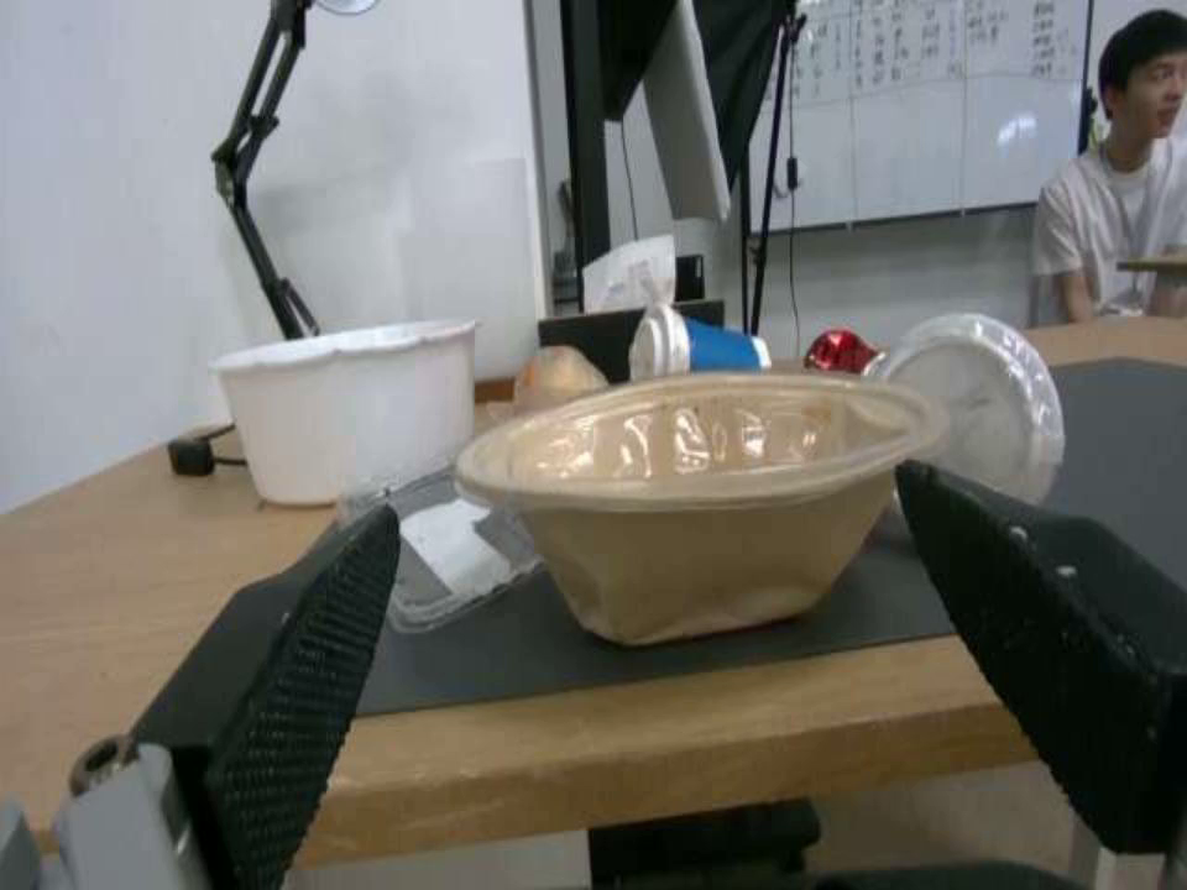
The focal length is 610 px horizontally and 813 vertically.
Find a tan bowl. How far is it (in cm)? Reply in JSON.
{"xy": [694, 495], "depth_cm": 18.5}
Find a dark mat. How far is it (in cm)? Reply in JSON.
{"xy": [767, 645], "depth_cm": 23.6}
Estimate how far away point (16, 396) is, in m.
0.763
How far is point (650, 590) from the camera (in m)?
0.220
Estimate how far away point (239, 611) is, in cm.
8.6
